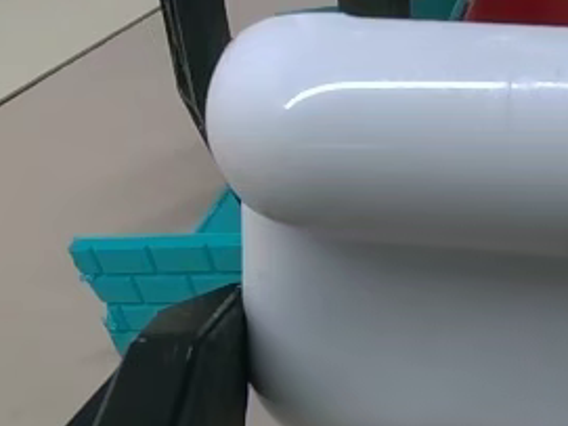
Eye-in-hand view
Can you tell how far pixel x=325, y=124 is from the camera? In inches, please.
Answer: Close to 2.9in.
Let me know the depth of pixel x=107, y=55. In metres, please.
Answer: Close to 0.406m.
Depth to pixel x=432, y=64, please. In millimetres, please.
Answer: Pixel x=432, y=64 sits about 73mm away.
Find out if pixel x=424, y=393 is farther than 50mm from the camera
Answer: yes
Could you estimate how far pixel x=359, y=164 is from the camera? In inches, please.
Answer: Approximately 2.8in.
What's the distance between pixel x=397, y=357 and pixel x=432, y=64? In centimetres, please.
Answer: About 3.1cm.
